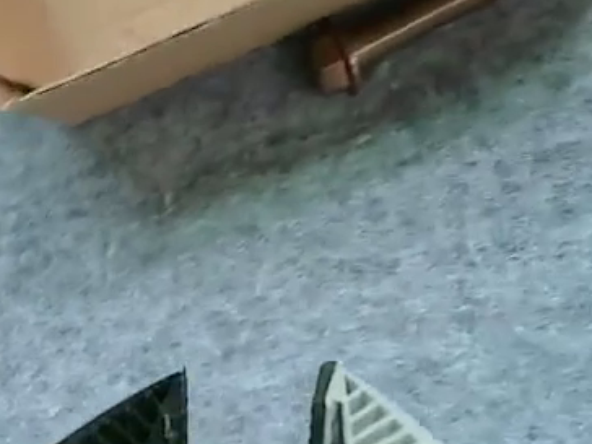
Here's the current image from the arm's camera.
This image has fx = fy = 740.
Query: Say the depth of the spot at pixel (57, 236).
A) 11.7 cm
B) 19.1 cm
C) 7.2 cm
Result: B
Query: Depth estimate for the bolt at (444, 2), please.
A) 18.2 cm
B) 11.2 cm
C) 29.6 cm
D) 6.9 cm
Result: A
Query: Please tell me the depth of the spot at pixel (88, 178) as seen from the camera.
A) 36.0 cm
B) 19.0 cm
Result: B
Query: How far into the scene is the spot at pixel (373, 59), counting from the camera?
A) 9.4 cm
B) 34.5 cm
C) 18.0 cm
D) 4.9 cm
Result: C
